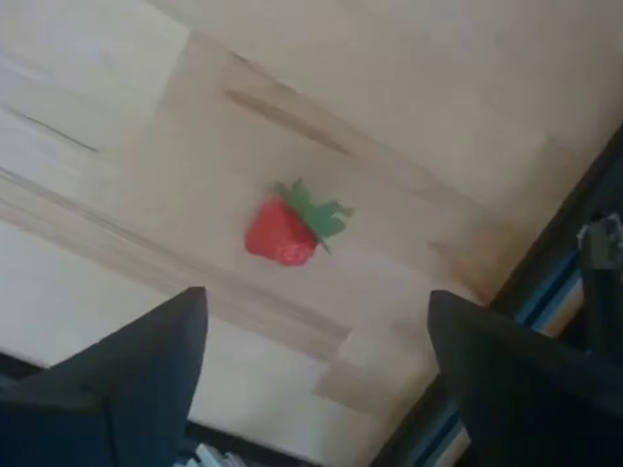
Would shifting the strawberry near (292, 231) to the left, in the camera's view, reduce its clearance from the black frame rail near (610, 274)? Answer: No.
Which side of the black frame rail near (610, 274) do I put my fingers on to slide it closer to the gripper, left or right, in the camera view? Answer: Right.
